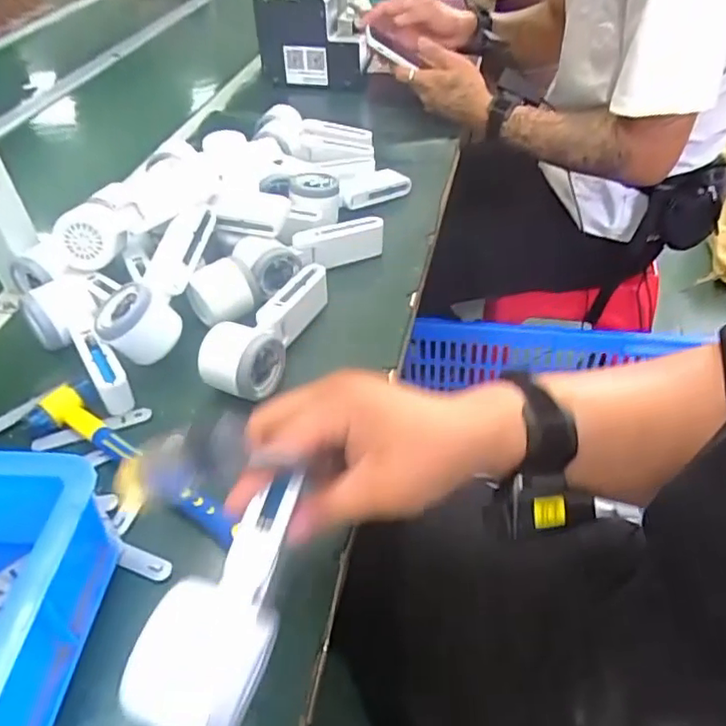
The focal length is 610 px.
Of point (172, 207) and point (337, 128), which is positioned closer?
point (172, 207)

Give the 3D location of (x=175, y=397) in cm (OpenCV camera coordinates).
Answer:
(-16.6, 3.1, 54.7)

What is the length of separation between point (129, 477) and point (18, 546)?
22.9 centimetres

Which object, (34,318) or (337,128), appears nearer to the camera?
(34,318)

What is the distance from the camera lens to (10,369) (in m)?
0.584

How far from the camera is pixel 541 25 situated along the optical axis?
41.73 inches

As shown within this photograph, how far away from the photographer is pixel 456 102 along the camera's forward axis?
2.957 ft

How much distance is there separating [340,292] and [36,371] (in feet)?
0.972

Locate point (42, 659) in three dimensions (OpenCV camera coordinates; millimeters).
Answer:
(-186, 172, 358)

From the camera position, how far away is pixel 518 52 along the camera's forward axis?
41.74 inches

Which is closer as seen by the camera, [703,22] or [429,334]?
[703,22]

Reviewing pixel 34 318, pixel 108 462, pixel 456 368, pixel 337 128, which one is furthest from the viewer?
pixel 456 368

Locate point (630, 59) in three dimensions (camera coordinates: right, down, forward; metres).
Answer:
(0.319, -0.362, 0.734)

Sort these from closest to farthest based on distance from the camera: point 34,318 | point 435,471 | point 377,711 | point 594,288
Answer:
point 435,471 → point 34,318 → point 377,711 → point 594,288

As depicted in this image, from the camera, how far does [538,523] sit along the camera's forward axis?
37.4cm

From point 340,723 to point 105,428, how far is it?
747mm

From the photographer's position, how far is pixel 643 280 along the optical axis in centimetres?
105.7

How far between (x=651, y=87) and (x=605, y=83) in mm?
122

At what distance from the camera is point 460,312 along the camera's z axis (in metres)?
1.383

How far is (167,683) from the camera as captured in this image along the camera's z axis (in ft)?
0.913

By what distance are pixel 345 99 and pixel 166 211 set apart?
603 mm

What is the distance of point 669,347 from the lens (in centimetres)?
105.8
